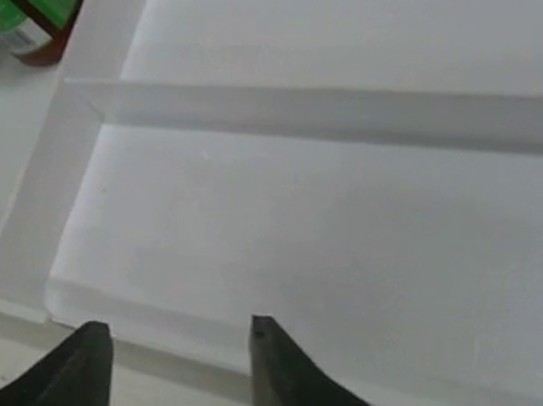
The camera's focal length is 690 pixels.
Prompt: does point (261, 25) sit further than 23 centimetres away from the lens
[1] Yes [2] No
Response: [1]

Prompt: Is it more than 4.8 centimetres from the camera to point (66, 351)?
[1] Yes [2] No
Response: [1]

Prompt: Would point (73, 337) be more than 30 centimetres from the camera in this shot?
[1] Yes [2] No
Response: [2]

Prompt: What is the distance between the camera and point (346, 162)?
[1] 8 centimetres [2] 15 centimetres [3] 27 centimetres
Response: [3]

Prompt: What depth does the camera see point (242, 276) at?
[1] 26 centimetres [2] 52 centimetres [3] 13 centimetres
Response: [1]

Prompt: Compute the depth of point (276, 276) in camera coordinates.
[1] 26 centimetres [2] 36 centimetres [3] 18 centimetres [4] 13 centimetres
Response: [1]

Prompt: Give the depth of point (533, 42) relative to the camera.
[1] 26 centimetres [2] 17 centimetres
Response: [1]

